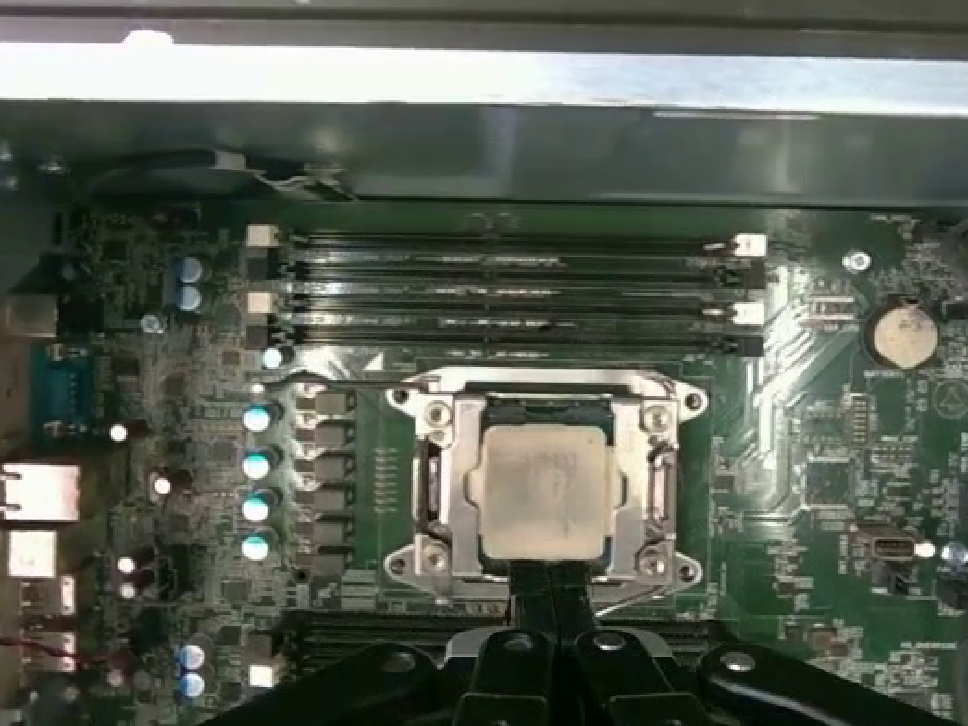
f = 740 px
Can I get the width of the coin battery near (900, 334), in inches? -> ~0.9 in.
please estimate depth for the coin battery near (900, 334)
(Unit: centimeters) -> ~23.0 cm.
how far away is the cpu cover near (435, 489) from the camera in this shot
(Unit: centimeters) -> ~23.2 cm.
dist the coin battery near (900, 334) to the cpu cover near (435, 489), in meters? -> ~0.155 m.
